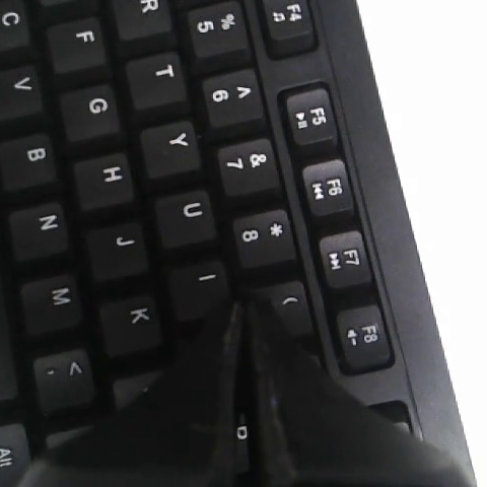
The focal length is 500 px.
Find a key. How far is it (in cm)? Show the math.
Pixel: (103, 184)
Opposite edges: (77, 188), (131, 177)
Size in pixels = √((131 - 77)² + (188 - 177)²) = 55 px
True size ≈ 1.4 cm
Depth = focal length × true size / size in pixels = 500 × 1.4 / 55 = 12.7 cm
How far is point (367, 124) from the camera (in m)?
0.13
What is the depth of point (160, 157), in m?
0.13
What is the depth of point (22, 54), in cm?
13.5
